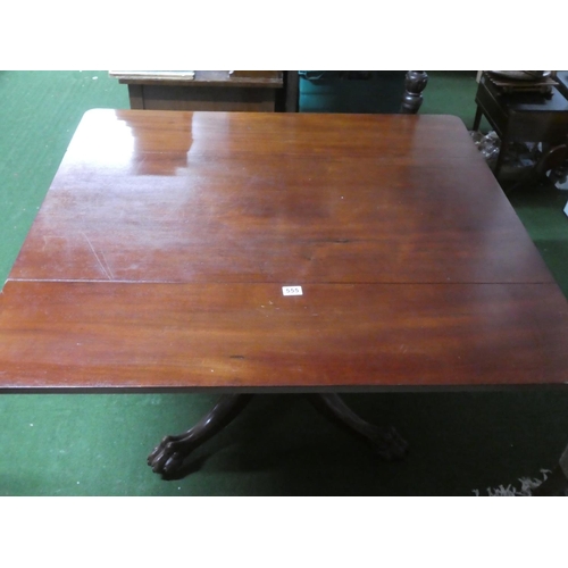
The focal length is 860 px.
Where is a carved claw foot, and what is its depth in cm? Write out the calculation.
Location: (195, 435)
Edge pixels: (152, 469), (251, 394)
Apparent size = √((251 − 152)² + (469 − 394)²) = 124 px
Real size ≈ 34.0 cm
Depth = focal length × real size ÷ apparent size = 860 × 34.0 ÷ 124 = 235.8 cm
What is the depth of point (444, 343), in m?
1.88
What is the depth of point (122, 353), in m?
1.82
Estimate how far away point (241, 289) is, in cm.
196.3
